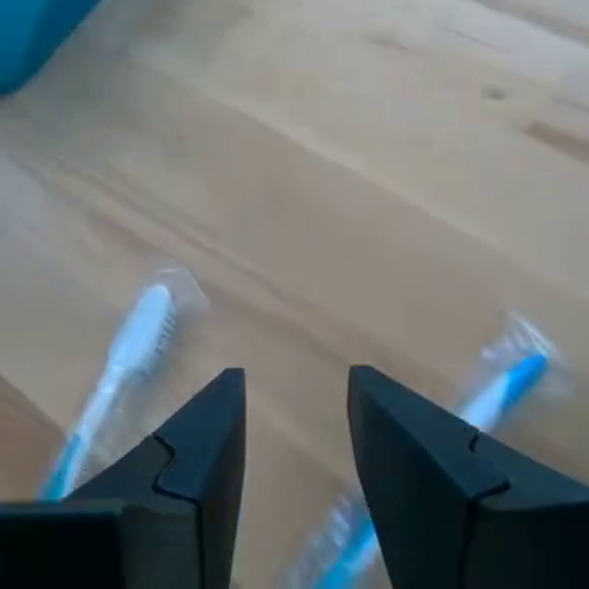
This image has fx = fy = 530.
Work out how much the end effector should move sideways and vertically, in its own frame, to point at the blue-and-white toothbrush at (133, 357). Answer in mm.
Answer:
50 left, then 23 down
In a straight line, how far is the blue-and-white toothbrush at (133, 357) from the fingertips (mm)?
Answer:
79
